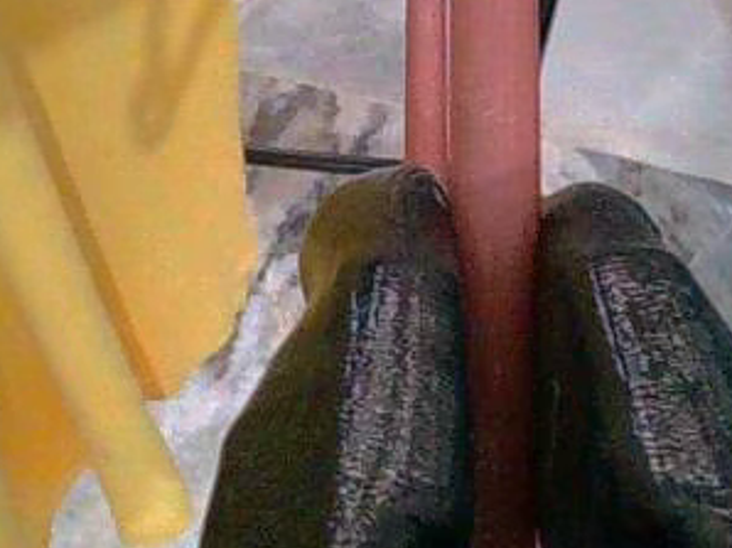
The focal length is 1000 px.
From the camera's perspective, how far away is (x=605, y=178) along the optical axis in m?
0.970

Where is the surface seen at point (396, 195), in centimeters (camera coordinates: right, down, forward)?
(0.3, -0.7, 8.7)

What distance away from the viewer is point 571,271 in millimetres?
77

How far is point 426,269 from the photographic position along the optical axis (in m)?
0.076

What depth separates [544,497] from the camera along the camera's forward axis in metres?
0.079

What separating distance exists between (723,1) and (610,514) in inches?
44.71

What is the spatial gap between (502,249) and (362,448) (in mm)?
33

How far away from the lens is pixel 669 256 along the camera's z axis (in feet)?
0.254

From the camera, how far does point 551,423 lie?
0.076 metres

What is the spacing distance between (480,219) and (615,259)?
18mm

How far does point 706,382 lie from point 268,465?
29mm

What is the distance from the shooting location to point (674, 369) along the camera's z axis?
6.7 cm

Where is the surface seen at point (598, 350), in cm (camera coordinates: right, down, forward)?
(1.6, 0.5, 6.9)

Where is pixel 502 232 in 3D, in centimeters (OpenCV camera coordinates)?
(1.2, -0.4, 9.0)

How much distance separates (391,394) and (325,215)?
1.04 inches

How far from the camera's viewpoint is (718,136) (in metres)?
1.009

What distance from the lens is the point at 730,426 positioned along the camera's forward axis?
0.064 metres
